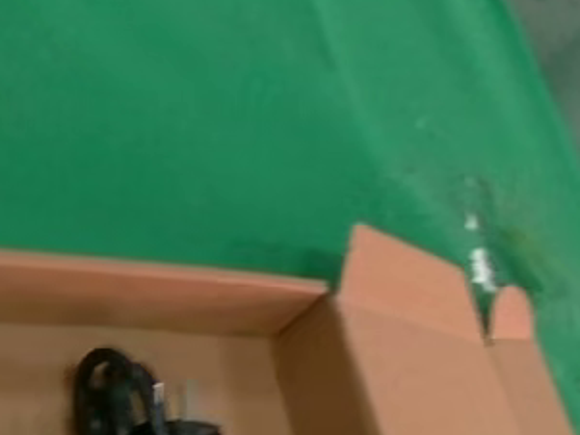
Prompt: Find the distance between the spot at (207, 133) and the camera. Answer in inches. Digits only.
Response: 17.8

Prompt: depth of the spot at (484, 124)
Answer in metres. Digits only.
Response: 0.651

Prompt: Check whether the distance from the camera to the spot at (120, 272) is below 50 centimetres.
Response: Yes

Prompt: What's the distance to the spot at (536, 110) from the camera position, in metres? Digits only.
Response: 0.715

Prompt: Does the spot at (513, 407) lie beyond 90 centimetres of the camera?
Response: No

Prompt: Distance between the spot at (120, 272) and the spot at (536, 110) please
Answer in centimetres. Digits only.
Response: 52.0

